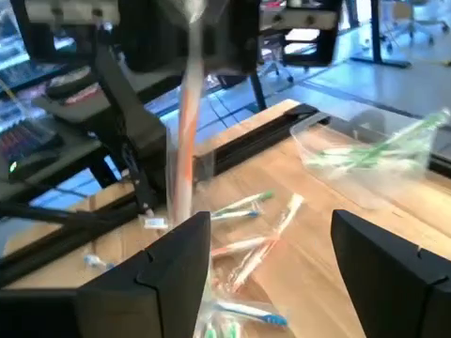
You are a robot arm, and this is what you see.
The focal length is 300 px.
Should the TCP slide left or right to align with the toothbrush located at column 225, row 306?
Left, judging by the image.
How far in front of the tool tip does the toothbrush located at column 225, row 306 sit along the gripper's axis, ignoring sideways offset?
It's 0.181 m.
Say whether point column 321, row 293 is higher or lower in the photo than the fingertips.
Point column 321, row 293 is lower in the photo.
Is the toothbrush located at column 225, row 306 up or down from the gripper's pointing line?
Move the gripper down.
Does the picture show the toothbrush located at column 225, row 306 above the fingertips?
No.
